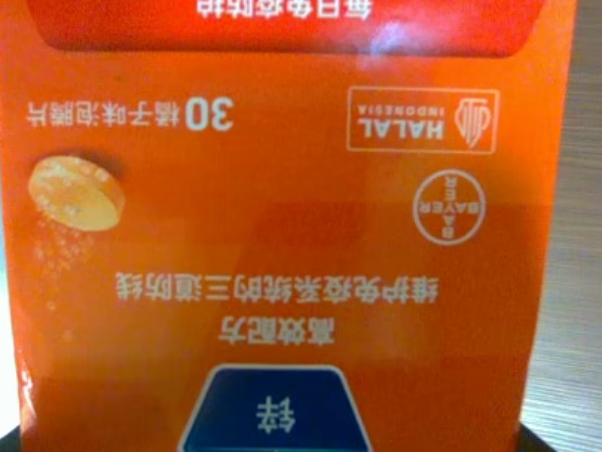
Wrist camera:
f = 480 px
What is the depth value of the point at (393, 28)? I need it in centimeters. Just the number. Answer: 5.7
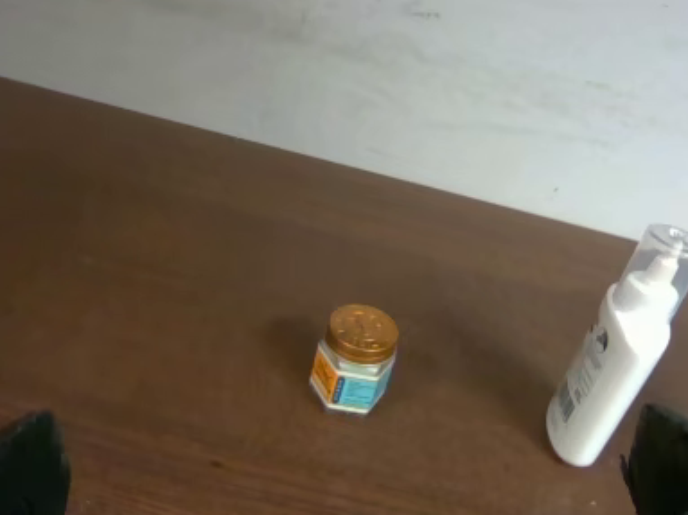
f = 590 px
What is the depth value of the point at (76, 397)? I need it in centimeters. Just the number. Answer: 30.4
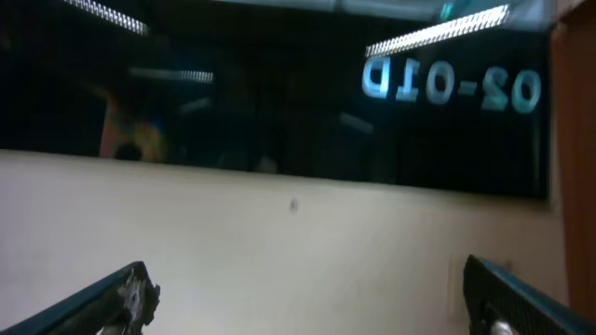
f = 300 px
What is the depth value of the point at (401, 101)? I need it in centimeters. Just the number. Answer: 70.2
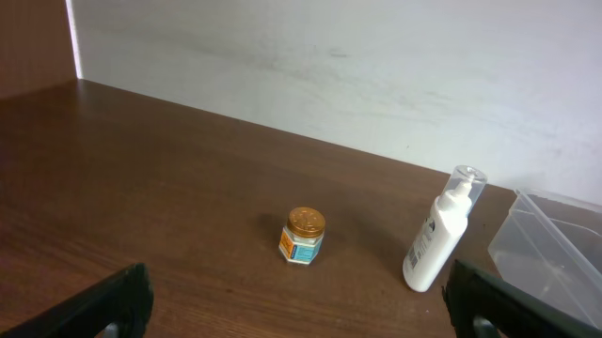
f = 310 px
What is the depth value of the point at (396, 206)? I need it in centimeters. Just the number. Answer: 46.8
